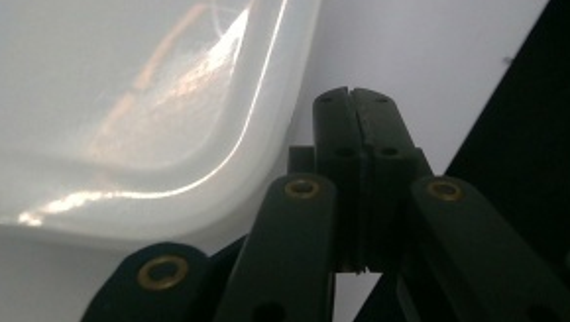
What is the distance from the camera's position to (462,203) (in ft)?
0.236

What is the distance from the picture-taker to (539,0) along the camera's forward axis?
17.4 centimetres

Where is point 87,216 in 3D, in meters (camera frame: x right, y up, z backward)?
(-0.063, -0.018, -0.144)

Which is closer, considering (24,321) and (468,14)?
(24,321)

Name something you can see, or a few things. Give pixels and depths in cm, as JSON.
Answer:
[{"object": "box", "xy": [101, 48], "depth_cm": 15.1}]

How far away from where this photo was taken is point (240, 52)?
0.513 feet

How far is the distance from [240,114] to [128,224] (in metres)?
0.052

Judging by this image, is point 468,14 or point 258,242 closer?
point 258,242

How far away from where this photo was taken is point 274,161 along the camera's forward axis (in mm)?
153

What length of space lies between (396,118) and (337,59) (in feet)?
0.216

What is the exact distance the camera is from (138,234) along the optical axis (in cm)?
14.5

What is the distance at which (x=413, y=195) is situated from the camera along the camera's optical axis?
7.5 centimetres

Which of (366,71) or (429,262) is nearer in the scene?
(429,262)

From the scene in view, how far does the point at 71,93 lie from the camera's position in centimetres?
14.8

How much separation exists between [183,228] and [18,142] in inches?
2.36

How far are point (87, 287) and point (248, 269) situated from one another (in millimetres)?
101

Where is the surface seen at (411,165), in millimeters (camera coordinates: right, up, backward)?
(25, -1, -83)

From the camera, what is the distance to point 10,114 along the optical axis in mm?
145
